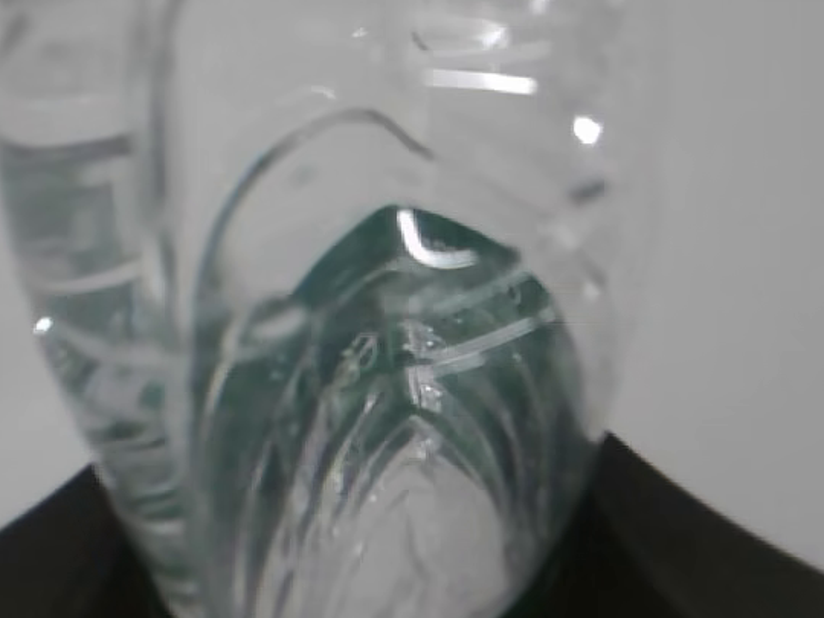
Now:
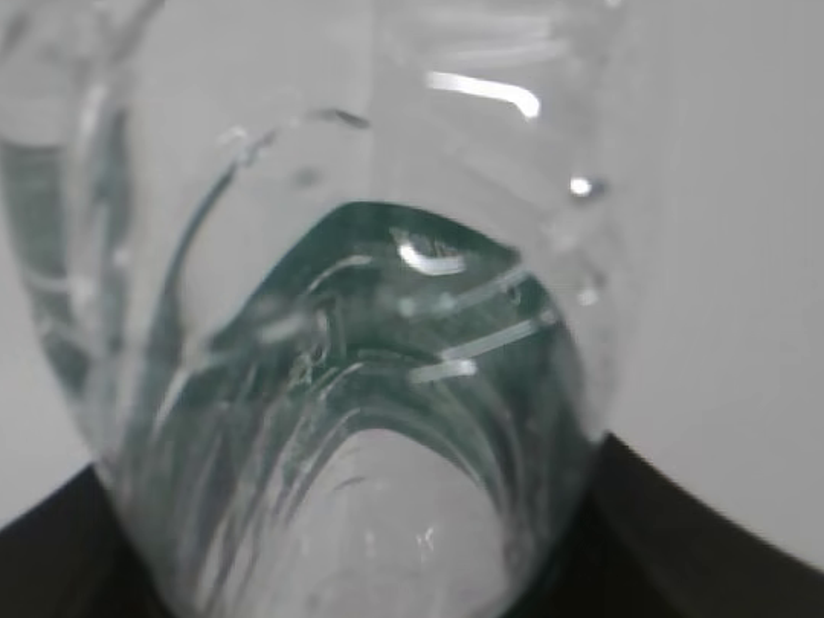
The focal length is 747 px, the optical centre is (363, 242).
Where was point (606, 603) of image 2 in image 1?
on the gripper
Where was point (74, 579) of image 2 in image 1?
on the gripper
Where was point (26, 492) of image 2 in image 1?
hidden
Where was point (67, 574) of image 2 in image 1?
on the gripper
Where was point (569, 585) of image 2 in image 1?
on the gripper
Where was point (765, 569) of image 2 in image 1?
on the gripper
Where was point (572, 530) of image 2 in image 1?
on the gripper
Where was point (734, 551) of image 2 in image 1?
on the gripper
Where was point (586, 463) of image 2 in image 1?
on the gripper
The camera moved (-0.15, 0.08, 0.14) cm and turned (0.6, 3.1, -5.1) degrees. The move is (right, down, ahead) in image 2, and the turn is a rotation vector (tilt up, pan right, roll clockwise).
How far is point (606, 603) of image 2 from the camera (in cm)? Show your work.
Match in image 1: it moves with the camera, so can't triangulate
Depth ≈ 7.6 cm
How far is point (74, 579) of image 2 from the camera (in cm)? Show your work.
Match in image 1: it moves with the camera, so can't triangulate
Depth ≈ 6.6 cm
